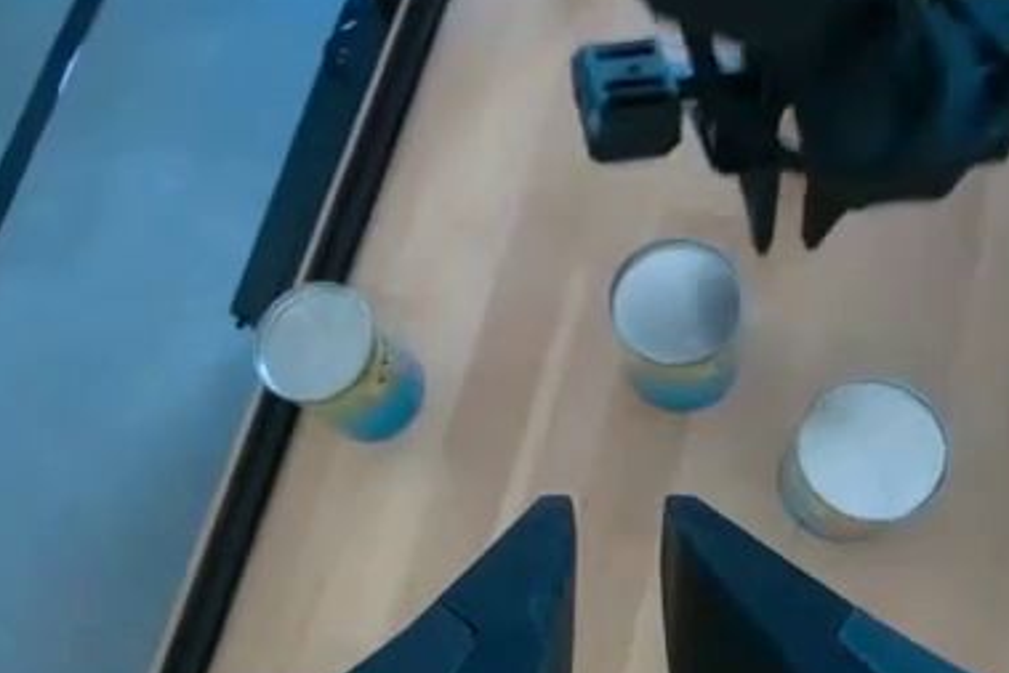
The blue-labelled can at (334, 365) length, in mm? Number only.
110
